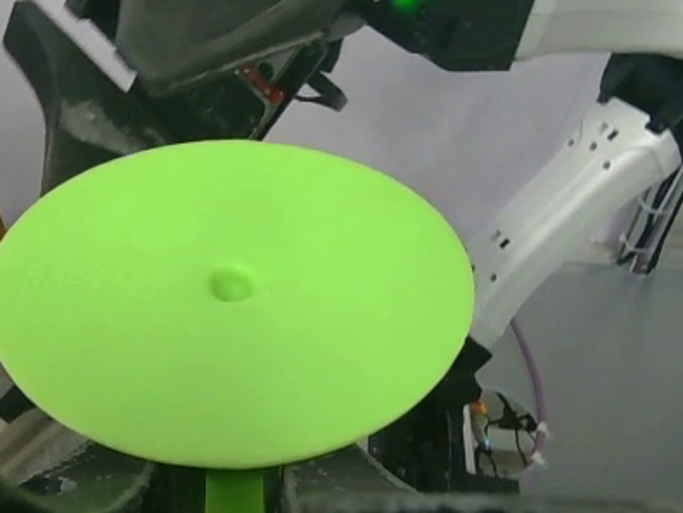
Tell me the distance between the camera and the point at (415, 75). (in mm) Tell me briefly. It's 721 mm away.
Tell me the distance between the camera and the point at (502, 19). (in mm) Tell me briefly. It's 336 mm away.
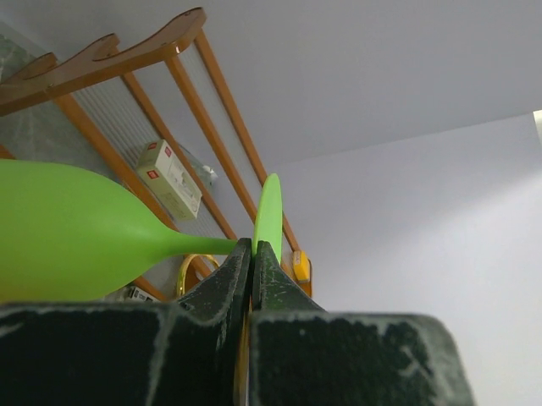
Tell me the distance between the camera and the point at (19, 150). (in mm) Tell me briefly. It's 446 mm away.
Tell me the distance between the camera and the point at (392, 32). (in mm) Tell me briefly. It's 562 mm away.
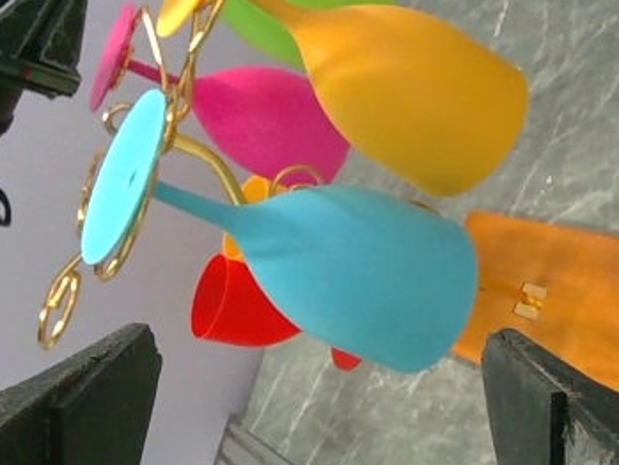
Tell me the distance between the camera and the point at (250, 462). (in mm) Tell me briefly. It's 825 mm away.
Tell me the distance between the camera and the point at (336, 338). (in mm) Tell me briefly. It's 324 mm away.
